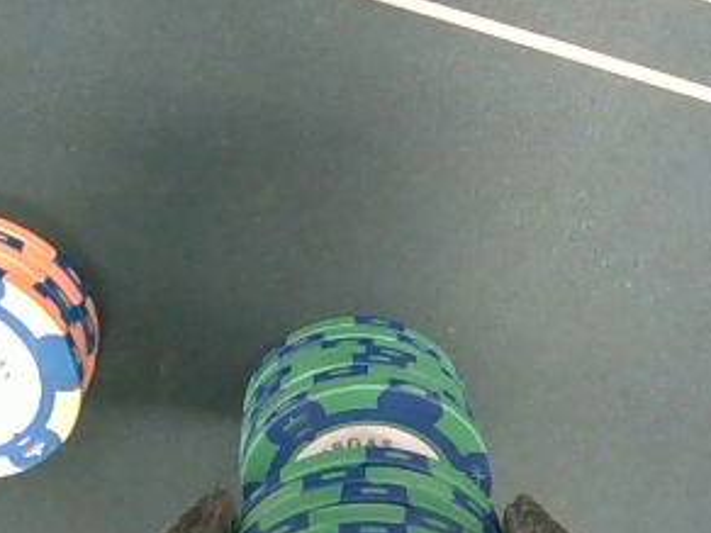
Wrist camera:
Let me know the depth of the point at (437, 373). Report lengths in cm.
15.3 cm

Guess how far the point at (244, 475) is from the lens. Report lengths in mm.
145 mm

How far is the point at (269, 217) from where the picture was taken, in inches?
6.1 in

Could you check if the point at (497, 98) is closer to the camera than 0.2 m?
yes

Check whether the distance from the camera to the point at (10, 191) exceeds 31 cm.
no

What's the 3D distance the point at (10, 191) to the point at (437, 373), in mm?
72 mm

